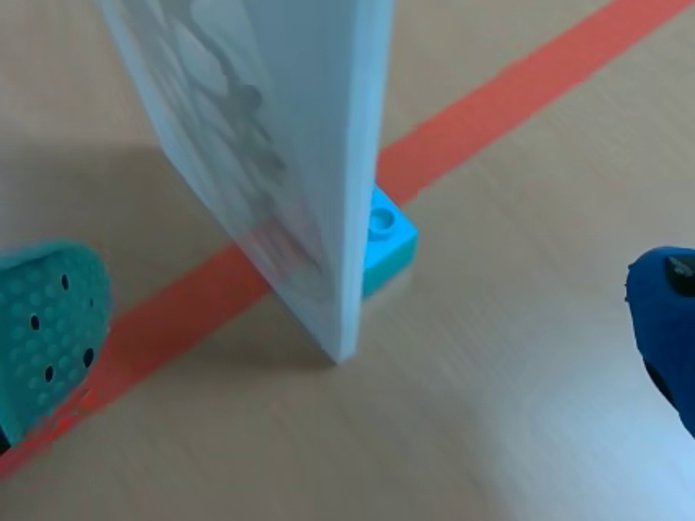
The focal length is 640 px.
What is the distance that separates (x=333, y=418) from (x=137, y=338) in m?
0.060

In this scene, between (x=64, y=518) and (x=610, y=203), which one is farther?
(x=610, y=203)

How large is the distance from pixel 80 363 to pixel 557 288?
13.0 centimetres

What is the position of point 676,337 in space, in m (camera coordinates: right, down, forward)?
(0.050, 0.012, 0.092)

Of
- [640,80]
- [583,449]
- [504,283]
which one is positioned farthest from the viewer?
[640,80]

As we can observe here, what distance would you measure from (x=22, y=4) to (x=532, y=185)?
0.640 ft

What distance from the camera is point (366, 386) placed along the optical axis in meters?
0.178

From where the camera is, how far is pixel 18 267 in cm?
10.0

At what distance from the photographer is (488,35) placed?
23.0 centimetres

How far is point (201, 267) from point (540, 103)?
12.5cm

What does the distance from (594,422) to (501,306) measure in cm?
4.2

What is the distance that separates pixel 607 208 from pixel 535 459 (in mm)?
84

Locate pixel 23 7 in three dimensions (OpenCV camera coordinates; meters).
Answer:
(-0.117, -0.092, 0.245)

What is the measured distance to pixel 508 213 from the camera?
0.198 m

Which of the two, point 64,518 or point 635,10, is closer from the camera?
point 64,518

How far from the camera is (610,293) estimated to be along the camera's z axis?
185 mm

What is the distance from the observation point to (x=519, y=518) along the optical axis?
6.33 inches

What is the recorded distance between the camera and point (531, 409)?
172mm

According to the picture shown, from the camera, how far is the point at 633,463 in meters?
0.164

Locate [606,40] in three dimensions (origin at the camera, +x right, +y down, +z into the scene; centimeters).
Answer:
(9.6, -8.2, 22.6)

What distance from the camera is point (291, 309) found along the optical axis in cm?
18.7

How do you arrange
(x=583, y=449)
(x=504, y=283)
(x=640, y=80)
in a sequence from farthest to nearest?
(x=640, y=80), (x=504, y=283), (x=583, y=449)
